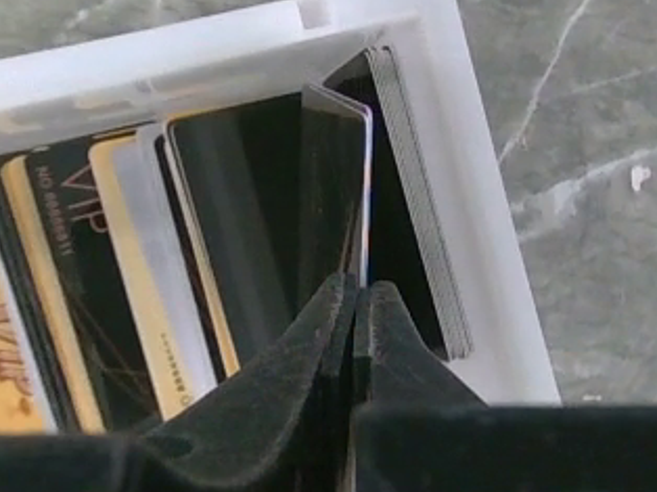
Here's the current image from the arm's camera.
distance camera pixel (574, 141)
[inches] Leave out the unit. 11.3
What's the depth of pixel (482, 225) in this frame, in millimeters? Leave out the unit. 197
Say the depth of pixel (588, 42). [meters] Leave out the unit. 0.287
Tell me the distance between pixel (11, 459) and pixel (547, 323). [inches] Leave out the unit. 10.5
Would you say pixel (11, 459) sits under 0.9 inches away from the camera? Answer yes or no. no
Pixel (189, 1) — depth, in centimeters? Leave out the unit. 25.6
